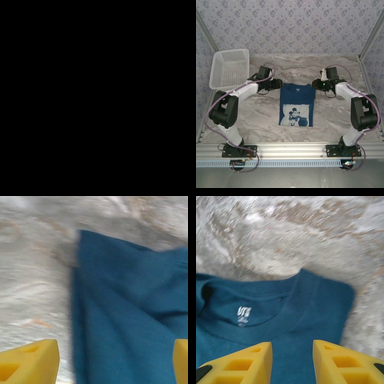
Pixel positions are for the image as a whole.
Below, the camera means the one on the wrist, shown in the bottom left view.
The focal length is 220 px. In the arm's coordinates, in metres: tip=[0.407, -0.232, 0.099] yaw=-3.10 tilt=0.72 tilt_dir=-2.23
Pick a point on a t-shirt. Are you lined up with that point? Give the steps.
T-shirt: pixel (165, 318)
Going straight down, the gripper lands at: (62, 324)
Offset right in the image ≈ 0.085 m
Offset up in the image ≈ 0.000 m
Image right, in the arm's axes = (cos(yaw), sin(yaw)) = (cos(-3.10), sin(-3.10)) = (-0.999, -0.042)
Image up, in the arm's axes = (-sin(yaw), cos(yaw)) = (0.042, -0.999)
Move = offset right · image right + offset up · image up = 0.085 · (-0.999, -0.042) + 0.000 · (0.042, -0.999) = (-0.085, -0.004) m
Goal = tip + move = (0.407, -0.232) + (-0.085, -0.004) = (0.322, -0.236) m
Length of the move = √((-0.085)² + (-0.004)²) = 0.085 m
Lined up (within 0.02 m)? 0.085 ≥ 0.02, so no
